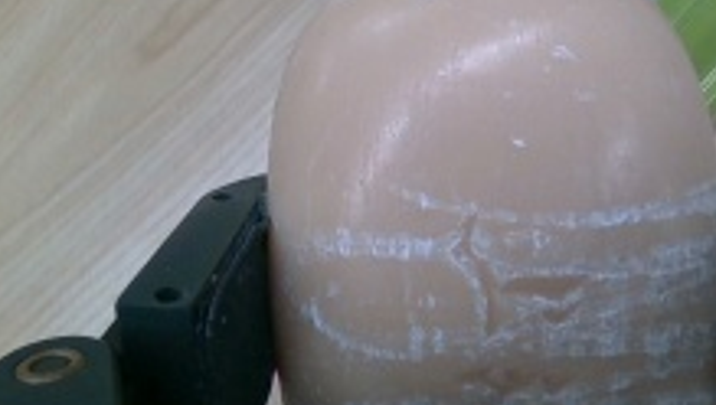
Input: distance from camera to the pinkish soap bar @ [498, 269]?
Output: 6.6 cm
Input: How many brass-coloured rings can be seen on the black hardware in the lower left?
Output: There is one brass-coloured ring.
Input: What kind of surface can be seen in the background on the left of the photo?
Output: Pale wood-grain surface
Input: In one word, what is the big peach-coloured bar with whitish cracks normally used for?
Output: Washing
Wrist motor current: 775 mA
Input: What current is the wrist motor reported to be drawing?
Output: The wrist motor is drawing 775 mA.
